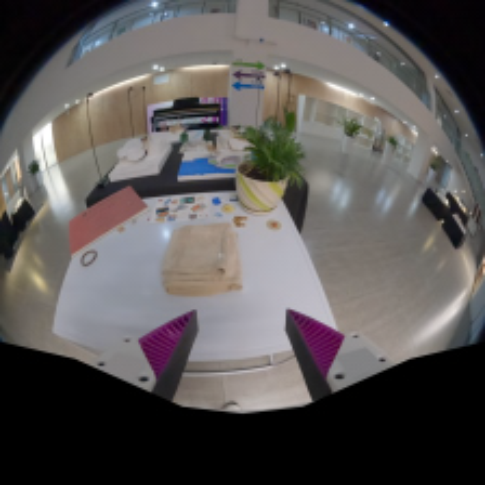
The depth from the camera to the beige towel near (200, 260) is 48 cm.
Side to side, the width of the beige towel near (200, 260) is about 21 cm.
